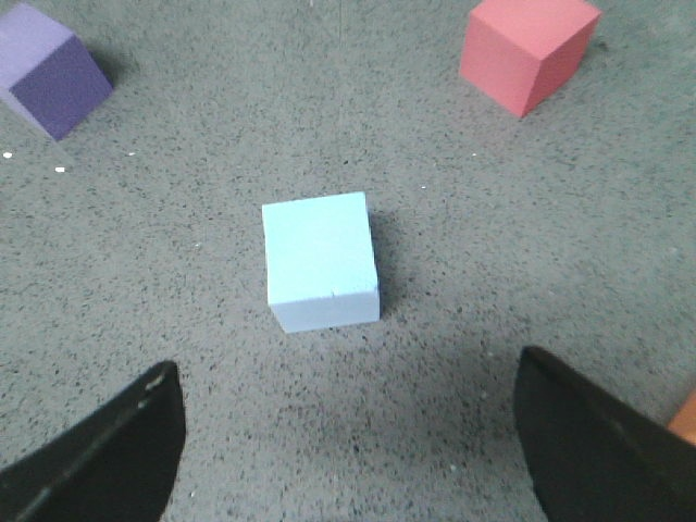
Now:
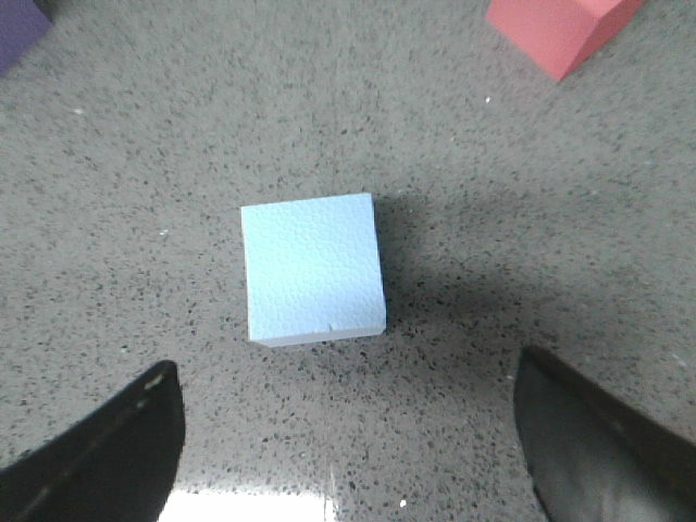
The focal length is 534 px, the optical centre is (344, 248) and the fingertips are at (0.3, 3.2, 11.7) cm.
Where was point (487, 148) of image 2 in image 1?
[464, 171]
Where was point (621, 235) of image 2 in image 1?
[580, 235]
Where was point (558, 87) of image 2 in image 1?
[520, 123]
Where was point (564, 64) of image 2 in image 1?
[522, 103]
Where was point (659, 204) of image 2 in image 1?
[611, 210]
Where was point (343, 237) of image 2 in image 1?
[342, 225]
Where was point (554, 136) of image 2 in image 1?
[518, 160]
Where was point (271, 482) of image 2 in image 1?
[286, 447]
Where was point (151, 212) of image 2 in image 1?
[189, 228]
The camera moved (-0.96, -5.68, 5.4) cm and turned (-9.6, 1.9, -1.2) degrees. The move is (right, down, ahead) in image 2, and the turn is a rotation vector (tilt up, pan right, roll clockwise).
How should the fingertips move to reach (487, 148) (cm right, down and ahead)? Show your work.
Match in image 1: (464, 171)
Lens distortion: small
Corrected for the turn = (464, 171) rotated by (9.6, -1.9, 1.2) degrees = (452, 80)
Disparity in y = 80 - 148 = -68 px
Pixels from centre = 80 - 248 = -168 px
Depth = (focal length * move down - pixels from centre * move ahead) / disparity = (534 * (-5.68) - (-168) * 5.4) / (-68) = (-3033.12 - (-907.2)) / (-68) = -2125.92 / (-68) = 31.3 cm
Right of the camera = (x - centre x) * depth / focal length = (487 - 344) * 31.3 / 534 = 8.4 cm
Down from the camera = (y - centre y) * depth / focal length = (148 - 248) * 31.3 / 534 = -5.9 cm
Offset = (right, down, depth) - fingertips = (8.4, -5.9, 31.3) - (0.3, 3.2, 11.7) = (8.1, -9.1, 19.6) cm
Between the fingers? no
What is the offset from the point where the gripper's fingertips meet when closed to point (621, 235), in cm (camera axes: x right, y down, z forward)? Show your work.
Match in image 1: (580, 235)
Lens distortion: small
Corrected for the turn = (580, 235) rotated by (9.6, -1.9, 1.2) degrees = (564, 150)
Disparity in y = 150 - 235 = -85 px
Pixels from centre = 150 - 248 = -98 px
Depth = (focal length * move down - pixels from centre * move ahead) / disparity = (534 * (-5.68) - (-98) * 5.4) / (-85) = (-3033.12 - (-529.2)) / (-85) = -2503.92 / (-85) = 29.5 cm
Right of the camera: about 15.2 cm
Down from the camera: about -0.7 cm
Offset = (right, down, depth) - fingertips = (15.2, -0.7, 29.5) - (0.3, 3.2, 11.7) = (14.9, -3.9, 17.8) cm
Between the fingers? no
